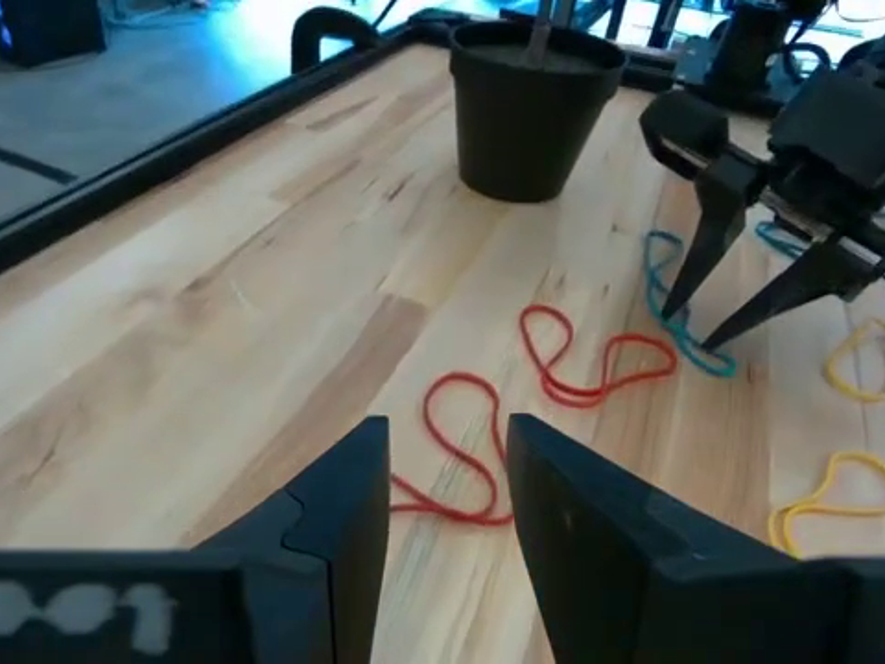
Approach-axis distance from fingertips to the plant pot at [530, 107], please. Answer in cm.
31.7 centimeters
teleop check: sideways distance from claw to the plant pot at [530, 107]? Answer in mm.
Right 72 millimeters
